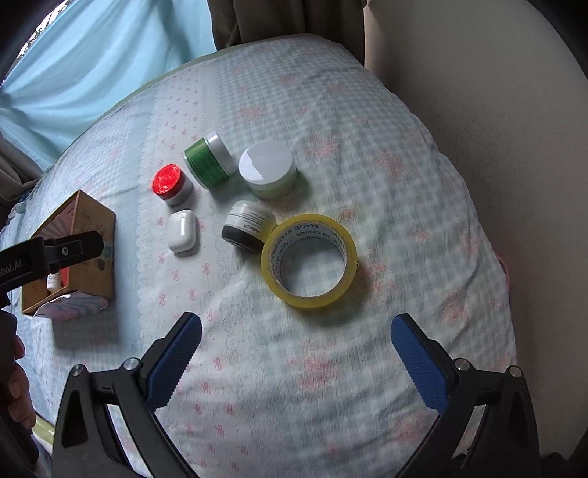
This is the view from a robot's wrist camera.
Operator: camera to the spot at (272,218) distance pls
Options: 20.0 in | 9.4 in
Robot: 9.4 in
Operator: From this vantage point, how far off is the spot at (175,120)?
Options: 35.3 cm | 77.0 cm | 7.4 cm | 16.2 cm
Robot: 35.3 cm
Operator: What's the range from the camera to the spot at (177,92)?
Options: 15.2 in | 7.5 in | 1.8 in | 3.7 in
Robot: 15.2 in
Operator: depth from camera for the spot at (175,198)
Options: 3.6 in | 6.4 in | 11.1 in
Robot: 11.1 in
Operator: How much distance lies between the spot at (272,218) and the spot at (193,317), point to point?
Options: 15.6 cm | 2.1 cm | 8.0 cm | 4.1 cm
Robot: 15.6 cm
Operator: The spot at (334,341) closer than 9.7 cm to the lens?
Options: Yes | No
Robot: No
